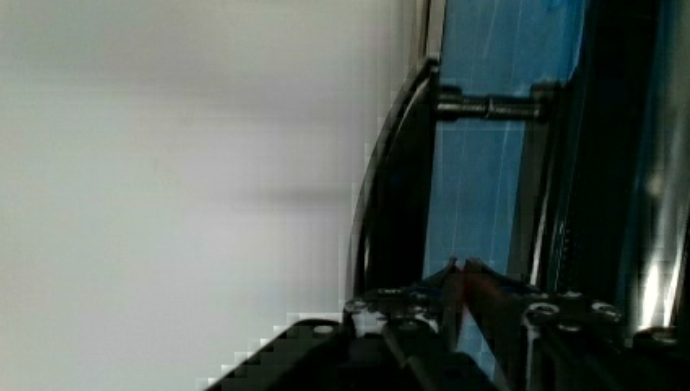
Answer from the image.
> What is the depth value of the spot at (339, 372) in cm?
10.4 cm
> Next: depth of the spot at (526, 300) minus depth of the spot at (353, 365). Use cm.
2.7 cm
> Is the spot at (295, 338) further back in the scene than the spot at (432, 369)?
yes
> What distance separates the spot at (588, 329) from the camera in cm?
11.1 cm
